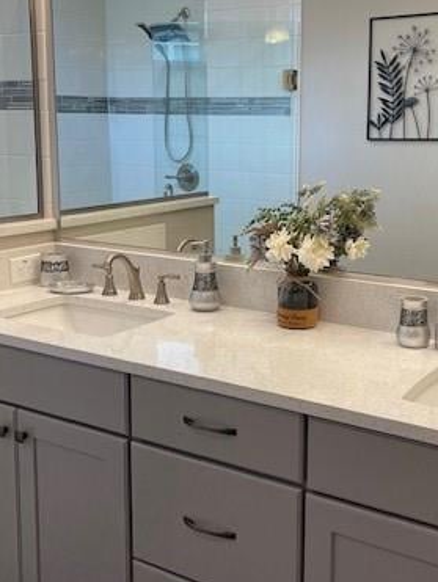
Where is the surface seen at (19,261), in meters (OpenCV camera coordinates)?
(-0.64, -0.10, 2.43)

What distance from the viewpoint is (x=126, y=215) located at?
2.46 m

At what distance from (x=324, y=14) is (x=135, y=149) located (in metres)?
0.82

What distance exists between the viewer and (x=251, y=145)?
2.10 m

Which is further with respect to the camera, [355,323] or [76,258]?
[76,258]

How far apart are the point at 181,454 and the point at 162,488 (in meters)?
0.10

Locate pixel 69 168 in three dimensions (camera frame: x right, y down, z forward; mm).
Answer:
(-506, -418, 2539)

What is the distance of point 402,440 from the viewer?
1.33m

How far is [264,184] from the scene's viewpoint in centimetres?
209

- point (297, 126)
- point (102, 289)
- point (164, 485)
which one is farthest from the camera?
point (102, 289)

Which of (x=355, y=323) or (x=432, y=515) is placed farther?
(x=355, y=323)

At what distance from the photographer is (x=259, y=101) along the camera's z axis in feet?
6.77

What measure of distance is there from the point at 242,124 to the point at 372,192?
469mm

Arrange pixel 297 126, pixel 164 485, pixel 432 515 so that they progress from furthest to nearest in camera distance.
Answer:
pixel 297 126, pixel 164 485, pixel 432 515

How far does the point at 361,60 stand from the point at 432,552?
117cm

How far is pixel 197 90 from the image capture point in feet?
7.29

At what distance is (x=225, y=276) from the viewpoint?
2.15 meters

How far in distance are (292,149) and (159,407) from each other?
802 millimetres

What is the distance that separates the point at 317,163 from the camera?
6.45 feet

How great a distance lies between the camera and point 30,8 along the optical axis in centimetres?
245

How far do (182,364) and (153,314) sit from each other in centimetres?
53

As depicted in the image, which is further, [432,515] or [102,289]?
[102,289]

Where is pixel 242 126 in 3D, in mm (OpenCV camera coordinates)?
(68, -476, 2120)
